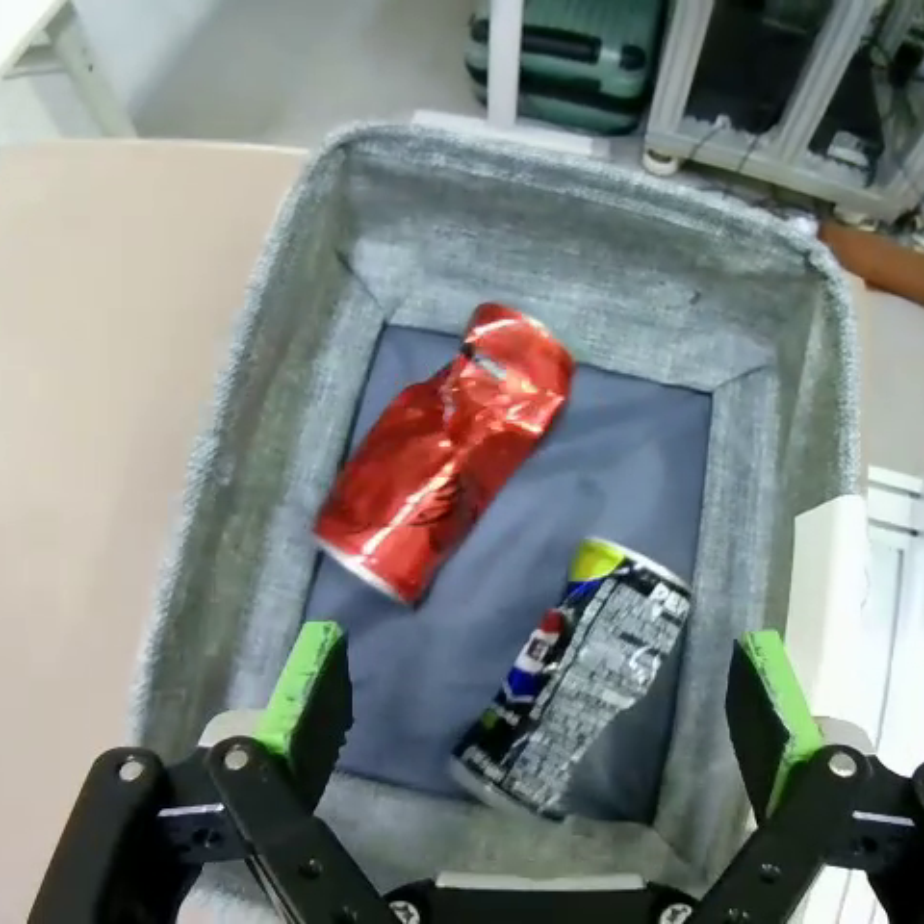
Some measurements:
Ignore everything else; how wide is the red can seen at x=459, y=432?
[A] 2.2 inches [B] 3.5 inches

A

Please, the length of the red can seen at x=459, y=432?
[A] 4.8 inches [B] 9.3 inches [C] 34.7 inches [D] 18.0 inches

A

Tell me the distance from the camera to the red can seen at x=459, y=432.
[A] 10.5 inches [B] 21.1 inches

A

